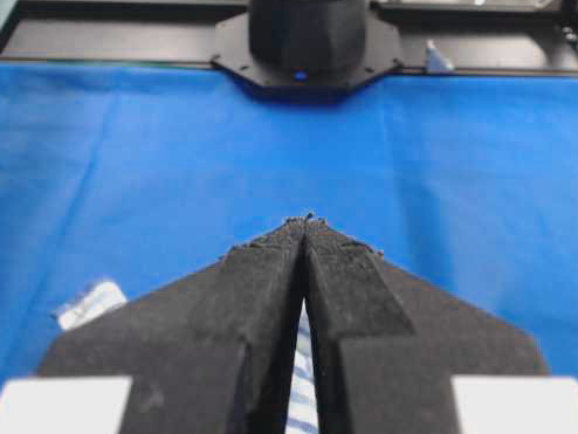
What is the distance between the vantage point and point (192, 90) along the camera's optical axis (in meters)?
0.766

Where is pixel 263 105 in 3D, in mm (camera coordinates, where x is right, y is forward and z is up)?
(-25, 746, 112)

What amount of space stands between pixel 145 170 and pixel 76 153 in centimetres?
7.1

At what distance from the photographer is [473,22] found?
0.906m

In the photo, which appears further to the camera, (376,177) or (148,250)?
(376,177)

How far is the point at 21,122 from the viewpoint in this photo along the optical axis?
72.4 cm

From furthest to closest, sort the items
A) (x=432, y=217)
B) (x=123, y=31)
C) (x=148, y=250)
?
(x=123, y=31) > (x=432, y=217) > (x=148, y=250)

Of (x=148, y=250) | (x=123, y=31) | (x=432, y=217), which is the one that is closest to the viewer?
(x=148, y=250)

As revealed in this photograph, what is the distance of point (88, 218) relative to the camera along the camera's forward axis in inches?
24.61

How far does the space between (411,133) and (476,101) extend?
0.091 m

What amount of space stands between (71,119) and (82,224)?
155 millimetres

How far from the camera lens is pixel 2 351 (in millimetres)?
99

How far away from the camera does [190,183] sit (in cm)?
65.9

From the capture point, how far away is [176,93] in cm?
76.2

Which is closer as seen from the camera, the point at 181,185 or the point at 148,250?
the point at 148,250

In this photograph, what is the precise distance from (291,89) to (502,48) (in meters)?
0.272

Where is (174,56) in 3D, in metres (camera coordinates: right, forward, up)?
(-0.125, 0.818, 0.176)

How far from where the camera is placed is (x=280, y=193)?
2.135 ft

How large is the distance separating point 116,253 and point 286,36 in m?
0.637

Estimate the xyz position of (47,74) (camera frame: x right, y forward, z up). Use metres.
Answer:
(-0.254, 0.781, 0.150)

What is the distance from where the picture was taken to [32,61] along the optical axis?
798 mm

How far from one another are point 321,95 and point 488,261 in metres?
0.628

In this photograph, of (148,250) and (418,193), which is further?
(418,193)
